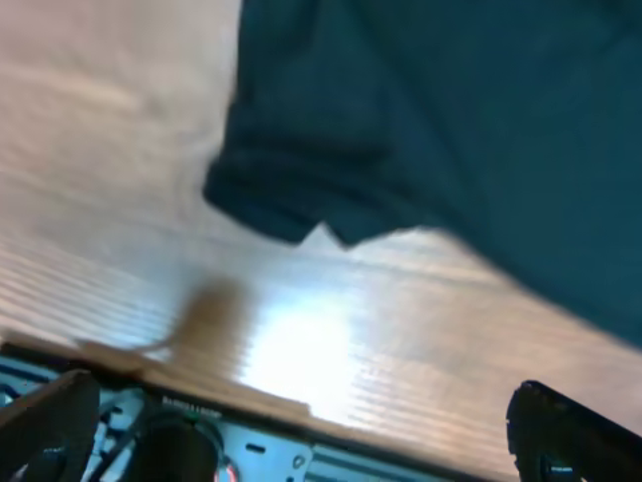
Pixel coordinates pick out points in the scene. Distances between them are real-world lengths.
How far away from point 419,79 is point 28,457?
0.294 m

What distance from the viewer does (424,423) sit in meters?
0.370

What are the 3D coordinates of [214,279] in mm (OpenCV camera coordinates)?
(-79, 28, 321)

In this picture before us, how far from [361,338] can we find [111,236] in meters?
0.202

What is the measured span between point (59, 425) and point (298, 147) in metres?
0.246

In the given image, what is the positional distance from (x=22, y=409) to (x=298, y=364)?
28.5 cm

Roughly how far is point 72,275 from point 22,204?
0.060m

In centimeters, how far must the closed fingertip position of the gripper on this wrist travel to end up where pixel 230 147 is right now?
23.3

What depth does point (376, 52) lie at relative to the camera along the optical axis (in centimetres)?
29.1

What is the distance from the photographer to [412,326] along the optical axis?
34.5cm

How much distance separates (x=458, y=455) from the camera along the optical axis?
38.2 cm

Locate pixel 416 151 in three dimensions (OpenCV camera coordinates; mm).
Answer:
(67, -63, 310)

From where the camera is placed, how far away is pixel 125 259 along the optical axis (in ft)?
1.020

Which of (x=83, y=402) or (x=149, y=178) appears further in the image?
(x=149, y=178)

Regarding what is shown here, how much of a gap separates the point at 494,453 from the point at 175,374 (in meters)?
0.283

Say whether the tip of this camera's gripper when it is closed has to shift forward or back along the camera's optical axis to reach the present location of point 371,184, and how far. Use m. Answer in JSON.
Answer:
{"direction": "forward", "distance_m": 0.218}

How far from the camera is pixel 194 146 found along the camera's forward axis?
0.969ft

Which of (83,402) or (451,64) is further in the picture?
(451,64)

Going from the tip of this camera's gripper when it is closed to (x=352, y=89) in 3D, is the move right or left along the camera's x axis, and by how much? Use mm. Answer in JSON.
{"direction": "right", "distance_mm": 25}

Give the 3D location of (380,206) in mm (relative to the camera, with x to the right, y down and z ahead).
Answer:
(43, -25, 318)

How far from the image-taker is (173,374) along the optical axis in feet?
1.108

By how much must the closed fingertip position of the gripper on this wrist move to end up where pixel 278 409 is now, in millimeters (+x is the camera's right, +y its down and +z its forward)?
(-31, 104, 259)

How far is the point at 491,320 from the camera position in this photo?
35.1 cm

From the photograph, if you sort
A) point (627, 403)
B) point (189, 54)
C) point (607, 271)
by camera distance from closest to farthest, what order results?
point (189, 54) → point (607, 271) → point (627, 403)

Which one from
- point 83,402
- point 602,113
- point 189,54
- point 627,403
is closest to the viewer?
point 83,402

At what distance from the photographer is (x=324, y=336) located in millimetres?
341

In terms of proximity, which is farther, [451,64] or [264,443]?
[264,443]
